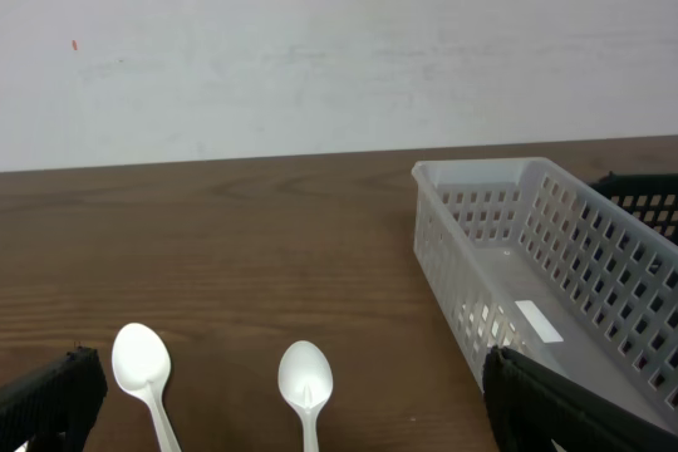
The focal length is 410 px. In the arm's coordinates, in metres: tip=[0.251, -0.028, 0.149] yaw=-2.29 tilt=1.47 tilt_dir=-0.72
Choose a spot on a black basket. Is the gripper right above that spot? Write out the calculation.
Black basket: at (649, 195)
Spot straight below the gripper: below the picture
Error right in the picture ≈ 0.310 m
Error up in the picture ≈ 0.247 m
Picture right, in the arm's axes = (cos(yaw), sin(yaw)) = (cos(-2.29), sin(-2.29)) = (-0.659, -0.752)
Picture up, in the arm's axes = (-sin(yaw), cos(yaw)) = (0.752, -0.659)
Move = error right · picture right + error up · picture up = 0.310 · (-0.659, -0.752) + 0.247 · (0.752, -0.659) = (-0.019, -0.396) m
Target = tip + move = (0.251, -0.028) + (-0.019, -0.396) = (0.232, -0.424) m
Length of the move = √((-0.019)² + (-0.396)²) = 0.396 m
Lined up (within 0.02 m)? 0.396 ≥ 0.02, so no
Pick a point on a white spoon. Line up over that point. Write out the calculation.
White spoon: at (305, 374)
Spot straight below the gripper: below the picture
Error right in the picture ≈ 0.011 m
Error up in the picture ≈ 0.123 m
Picture right, in the arm's axes = (cos(yaw), sin(yaw)) = (cos(-2.29), sin(-2.29)) = (-0.659, -0.752)
Picture up, in the arm's axes = (-sin(yaw), cos(yaw)) = (0.752, -0.659)
Move = error right · picture right + error up · picture up = 0.011 · (-0.659, -0.752) + 0.123 · (0.752, -0.659) = (0.085, -0.089) m
Target = tip + move = (0.251, -0.028) + (0.085, -0.089) = (0.336, -0.117) m
Length of the move = √(0.085² + (-0.089)²) = 0.123 m
Lined up before moving (within 0.02 m)? 0.123 ≥ 0.02, so no
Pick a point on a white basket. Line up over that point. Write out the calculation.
White basket: at (526, 240)
Spot straight below the gripper: below the picture
Error right in the picture ≈ 0.227 m
Error up in the picture ≈ 0.260 m
Picture right, in the arm's axes = (cos(yaw), sin(yaw)) = (cos(-2.29), sin(-2.29)) = (-0.659, -0.752)
Picture up, in the arm's axes = (-sin(yaw), cos(yaw)) = (0.752, -0.659)
Move = error right · picture right + error up · picture up = 0.227 · (-0.659, -0.752) + 0.260 · (0.752, -0.659) = (0.046, -0.342) m
Target = tip + move = (0.251, -0.028) + (0.046, -0.342) = (0.297, -0.370) m
Length of the move = √(0.046² + (-0.342)²) = 0.345 m
Lined up before moving (within 0.02 m)? 0.345 ≥ 0.02, so no
